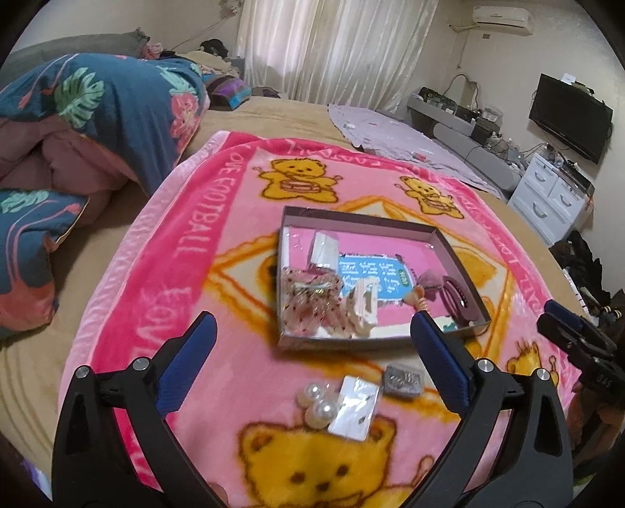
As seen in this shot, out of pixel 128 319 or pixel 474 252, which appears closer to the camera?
pixel 128 319

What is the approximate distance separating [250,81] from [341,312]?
105.98 inches

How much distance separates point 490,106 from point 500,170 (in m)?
0.952

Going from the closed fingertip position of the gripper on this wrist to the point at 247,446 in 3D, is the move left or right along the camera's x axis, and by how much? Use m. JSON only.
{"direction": "left", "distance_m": 0.057}

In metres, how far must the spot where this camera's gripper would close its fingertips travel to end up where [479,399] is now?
0.097

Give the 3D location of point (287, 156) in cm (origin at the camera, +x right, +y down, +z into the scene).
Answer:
(-6.6, -25.1, 61.8)

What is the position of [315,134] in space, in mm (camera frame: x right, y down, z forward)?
(15, -441, 857)

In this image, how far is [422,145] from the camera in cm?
113.0

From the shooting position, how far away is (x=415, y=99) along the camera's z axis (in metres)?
2.318

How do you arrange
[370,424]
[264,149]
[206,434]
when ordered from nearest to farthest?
[206,434], [370,424], [264,149]

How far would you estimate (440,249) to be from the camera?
41.5 centimetres

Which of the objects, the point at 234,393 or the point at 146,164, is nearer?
the point at 234,393

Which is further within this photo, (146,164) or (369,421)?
(146,164)

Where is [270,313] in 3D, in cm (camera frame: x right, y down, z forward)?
(-4.9, 7.7, 27.8)

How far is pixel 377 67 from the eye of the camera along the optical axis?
2.074m

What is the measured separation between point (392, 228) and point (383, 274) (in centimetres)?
11.5

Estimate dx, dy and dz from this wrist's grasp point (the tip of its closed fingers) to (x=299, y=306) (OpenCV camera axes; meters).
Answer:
(-0.012, 0.028, 0.126)

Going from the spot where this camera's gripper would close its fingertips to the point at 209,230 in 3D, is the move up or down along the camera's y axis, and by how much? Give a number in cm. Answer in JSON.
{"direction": "up", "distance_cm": 6.4}

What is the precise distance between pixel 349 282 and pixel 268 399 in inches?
7.45

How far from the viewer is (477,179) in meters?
0.902

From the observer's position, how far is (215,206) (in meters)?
0.404

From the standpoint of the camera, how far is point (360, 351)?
0.834 ft

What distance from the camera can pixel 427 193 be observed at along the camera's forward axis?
2.093ft

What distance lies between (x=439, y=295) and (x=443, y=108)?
2.908 m

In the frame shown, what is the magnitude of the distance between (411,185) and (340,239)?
38.9 centimetres

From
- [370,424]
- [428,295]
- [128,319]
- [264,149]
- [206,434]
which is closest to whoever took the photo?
[206,434]

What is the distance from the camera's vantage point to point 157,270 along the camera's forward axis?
0.931 feet
